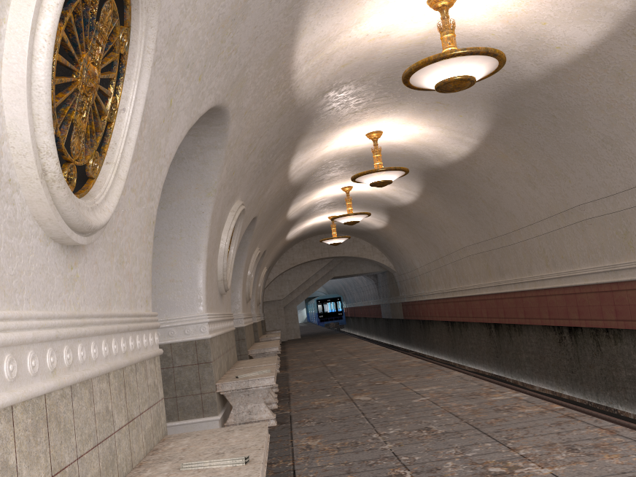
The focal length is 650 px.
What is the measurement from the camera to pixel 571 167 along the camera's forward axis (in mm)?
9376

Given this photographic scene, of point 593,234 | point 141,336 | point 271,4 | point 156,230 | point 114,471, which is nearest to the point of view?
point 114,471

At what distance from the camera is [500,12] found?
267 inches

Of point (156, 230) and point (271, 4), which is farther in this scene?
point (156, 230)

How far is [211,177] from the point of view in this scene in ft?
20.6

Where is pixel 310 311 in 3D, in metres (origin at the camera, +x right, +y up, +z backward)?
(-0.71, -6.66, -59.28)

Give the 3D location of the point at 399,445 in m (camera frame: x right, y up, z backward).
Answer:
(0.63, -1.61, -5.02)

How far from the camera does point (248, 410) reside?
6.64 meters

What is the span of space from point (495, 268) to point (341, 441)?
9.72m

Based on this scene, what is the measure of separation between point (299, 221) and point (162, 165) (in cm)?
1500

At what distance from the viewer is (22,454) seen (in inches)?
71.4

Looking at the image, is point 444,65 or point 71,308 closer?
point 71,308

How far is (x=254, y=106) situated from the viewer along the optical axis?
20.3 feet

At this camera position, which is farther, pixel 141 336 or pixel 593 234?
pixel 593 234

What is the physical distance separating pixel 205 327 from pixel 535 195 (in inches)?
264

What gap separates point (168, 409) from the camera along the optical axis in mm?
6471

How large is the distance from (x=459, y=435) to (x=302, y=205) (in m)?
11.4

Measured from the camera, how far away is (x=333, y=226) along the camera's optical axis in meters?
20.7

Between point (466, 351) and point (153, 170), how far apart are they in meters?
15.5

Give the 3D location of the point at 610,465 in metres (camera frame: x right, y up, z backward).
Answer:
(1.72, -1.34, -3.80)

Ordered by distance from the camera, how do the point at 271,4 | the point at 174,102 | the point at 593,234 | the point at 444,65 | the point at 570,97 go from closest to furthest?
the point at 174,102 < the point at 271,4 < the point at 444,65 < the point at 570,97 < the point at 593,234

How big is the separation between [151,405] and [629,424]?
22.5 feet

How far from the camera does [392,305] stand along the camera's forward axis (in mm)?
28395
